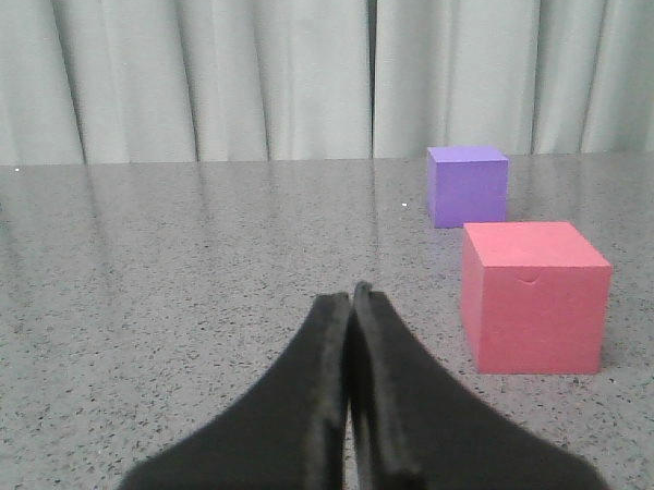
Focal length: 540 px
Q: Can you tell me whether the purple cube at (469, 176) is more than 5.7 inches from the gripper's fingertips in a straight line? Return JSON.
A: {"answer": true}
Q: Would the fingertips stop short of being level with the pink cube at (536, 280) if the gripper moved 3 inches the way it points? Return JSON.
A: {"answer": true}
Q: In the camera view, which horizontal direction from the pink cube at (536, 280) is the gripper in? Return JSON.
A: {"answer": "left"}
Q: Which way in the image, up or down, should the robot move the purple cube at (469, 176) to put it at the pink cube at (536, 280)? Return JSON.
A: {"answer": "down"}
